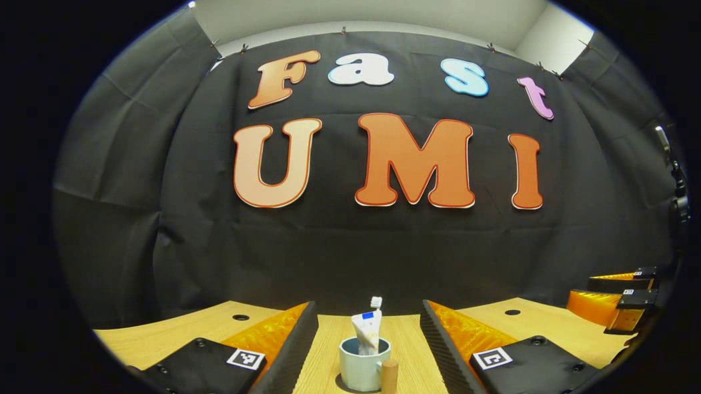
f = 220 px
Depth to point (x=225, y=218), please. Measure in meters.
0.632 m

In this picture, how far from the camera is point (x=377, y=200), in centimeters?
61.0 cm

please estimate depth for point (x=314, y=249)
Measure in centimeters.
61.4 cm

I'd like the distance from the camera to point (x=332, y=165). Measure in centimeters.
62.9 cm

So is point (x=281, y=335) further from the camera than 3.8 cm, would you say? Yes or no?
yes

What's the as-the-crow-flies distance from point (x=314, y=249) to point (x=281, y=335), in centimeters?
53.9 cm

